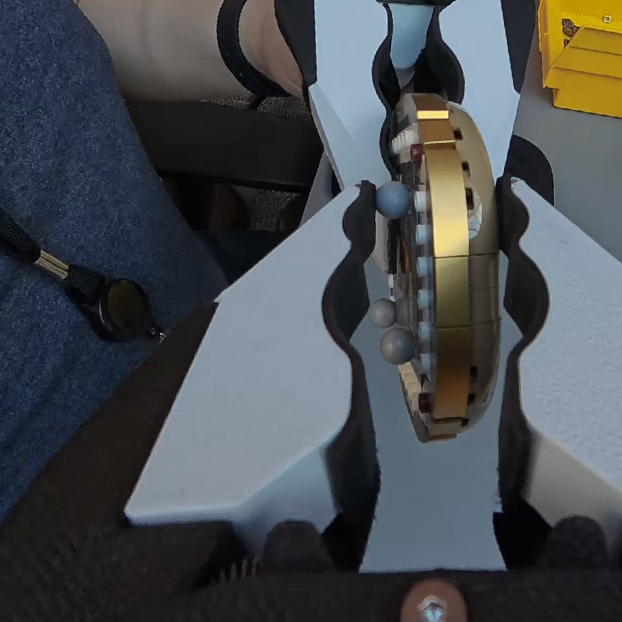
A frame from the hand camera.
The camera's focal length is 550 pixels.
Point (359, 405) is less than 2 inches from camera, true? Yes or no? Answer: no
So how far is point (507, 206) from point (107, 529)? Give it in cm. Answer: ~9 centimeters
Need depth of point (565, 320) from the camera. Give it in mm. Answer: ~82 millimeters
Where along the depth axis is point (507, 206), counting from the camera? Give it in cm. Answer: ~11 centimeters
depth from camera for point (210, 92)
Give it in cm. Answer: ~38 centimeters
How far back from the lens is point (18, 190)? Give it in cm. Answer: ~28 centimeters
